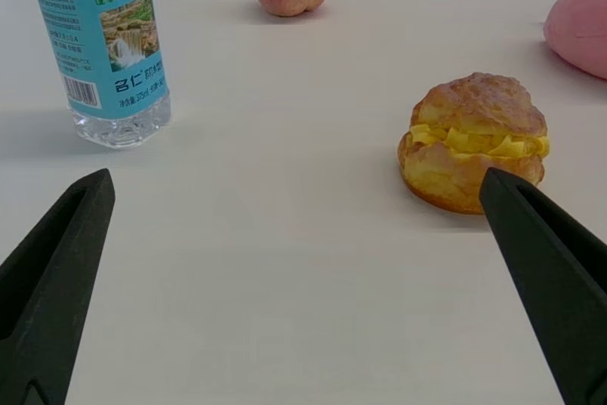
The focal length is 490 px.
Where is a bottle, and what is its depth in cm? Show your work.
Position in the image: (103, 41)
Endpoints: (49, 40), (156, 25)
Apparent size = sqrt((156 - 49)**2 + (40 - 25)**2) = 108 px
True size ~ 6.2 cm
Distance from the camera = focal length * true size / apparent size = 490 * 6.2 / 108 = 28.1 cm
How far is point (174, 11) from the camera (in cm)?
51.7
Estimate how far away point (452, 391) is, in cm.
18.8
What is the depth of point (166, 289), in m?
0.229
